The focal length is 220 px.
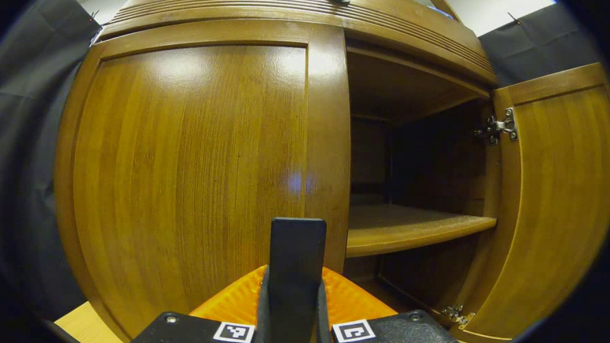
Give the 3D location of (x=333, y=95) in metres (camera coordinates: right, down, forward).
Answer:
(0.023, -0.067, 0.161)

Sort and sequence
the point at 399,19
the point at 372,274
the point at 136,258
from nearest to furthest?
1. the point at 136,258
2. the point at 399,19
3. the point at 372,274

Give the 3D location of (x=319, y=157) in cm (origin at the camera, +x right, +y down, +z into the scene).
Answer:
(1.1, -1.2, 16.0)

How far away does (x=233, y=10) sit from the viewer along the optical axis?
0.484 ft

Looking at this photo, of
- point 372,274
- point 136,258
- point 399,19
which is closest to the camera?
point 136,258

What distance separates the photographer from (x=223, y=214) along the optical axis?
146 mm

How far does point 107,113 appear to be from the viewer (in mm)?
130

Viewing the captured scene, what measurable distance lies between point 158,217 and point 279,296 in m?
0.113

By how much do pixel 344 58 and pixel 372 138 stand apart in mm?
383

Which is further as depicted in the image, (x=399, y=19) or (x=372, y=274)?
(x=372, y=274)

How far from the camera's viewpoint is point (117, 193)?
0.433ft

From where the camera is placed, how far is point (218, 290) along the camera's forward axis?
0.137 meters

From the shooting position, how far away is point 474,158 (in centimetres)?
31.2

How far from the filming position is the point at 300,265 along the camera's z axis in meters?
0.114

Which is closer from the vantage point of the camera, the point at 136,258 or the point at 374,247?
the point at 136,258

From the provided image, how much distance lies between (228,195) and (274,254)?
61 millimetres

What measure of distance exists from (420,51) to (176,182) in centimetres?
29.4

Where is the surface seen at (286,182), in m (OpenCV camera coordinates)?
(-0.013, 0.009, 0.154)

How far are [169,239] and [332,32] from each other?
240mm

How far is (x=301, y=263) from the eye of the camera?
0.376 ft

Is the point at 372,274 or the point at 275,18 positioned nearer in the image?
the point at 275,18

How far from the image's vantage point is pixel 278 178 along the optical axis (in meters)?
0.154
